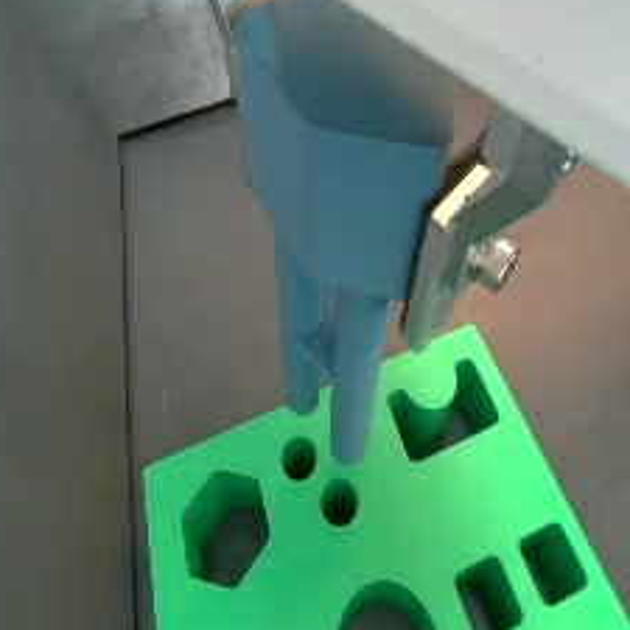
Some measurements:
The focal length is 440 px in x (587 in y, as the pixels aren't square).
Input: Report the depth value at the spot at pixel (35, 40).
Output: 46.3 cm
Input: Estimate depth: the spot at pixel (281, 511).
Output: 25.4 cm
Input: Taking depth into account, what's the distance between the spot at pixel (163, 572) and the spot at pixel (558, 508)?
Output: 22.3 cm
